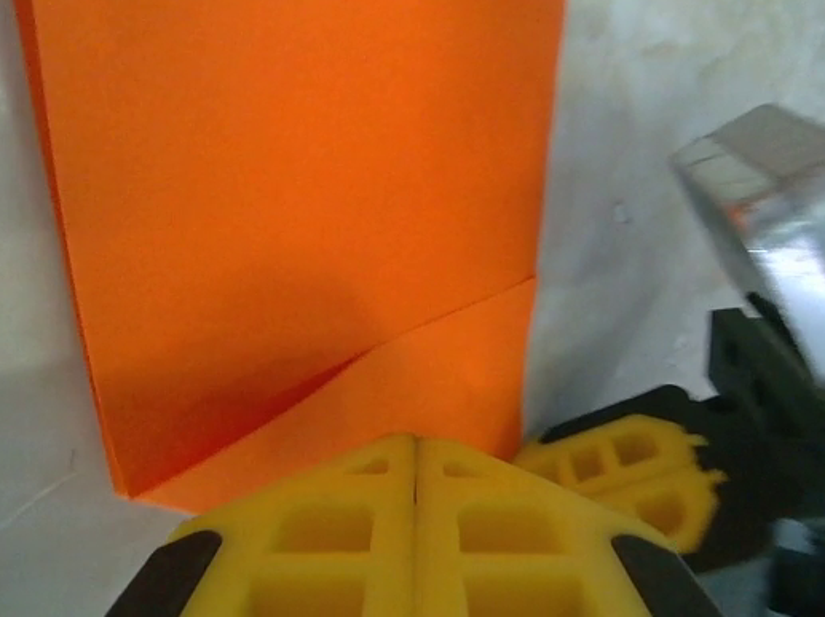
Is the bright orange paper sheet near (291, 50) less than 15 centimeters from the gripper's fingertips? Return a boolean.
true
